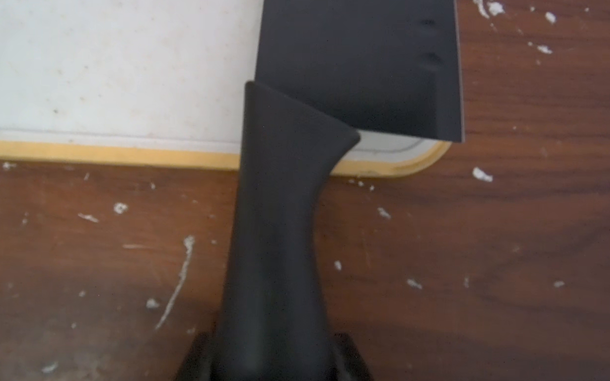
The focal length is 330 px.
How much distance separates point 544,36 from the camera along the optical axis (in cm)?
15.2

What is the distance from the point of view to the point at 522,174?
13.9 cm

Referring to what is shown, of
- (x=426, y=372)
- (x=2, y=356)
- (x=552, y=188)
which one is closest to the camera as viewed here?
(x=2, y=356)

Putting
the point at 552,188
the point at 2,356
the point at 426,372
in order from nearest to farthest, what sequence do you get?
the point at 2,356, the point at 426,372, the point at 552,188

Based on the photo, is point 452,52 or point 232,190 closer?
point 232,190

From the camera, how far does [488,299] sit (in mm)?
128

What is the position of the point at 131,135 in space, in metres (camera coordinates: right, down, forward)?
(-0.058, -0.017, 0.103)

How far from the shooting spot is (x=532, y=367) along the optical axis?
5.06 inches

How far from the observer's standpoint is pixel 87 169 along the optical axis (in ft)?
0.33

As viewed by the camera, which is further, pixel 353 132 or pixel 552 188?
pixel 552 188

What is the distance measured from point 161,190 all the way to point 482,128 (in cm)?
12.2

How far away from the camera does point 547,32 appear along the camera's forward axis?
0.501 feet

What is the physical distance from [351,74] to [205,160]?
0.06 m

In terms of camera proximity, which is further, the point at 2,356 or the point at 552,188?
the point at 552,188

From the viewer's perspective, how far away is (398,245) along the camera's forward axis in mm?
123

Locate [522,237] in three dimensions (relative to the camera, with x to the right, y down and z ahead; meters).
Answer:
(0.076, 0.014, 0.135)

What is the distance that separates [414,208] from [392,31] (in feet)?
0.20

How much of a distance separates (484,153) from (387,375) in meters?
0.08

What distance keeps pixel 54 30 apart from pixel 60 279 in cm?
7.9

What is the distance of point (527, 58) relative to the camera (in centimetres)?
14.8

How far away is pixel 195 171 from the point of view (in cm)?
10.9

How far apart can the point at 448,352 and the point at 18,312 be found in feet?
0.44

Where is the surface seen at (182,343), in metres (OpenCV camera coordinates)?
(-0.038, 0.043, 0.102)
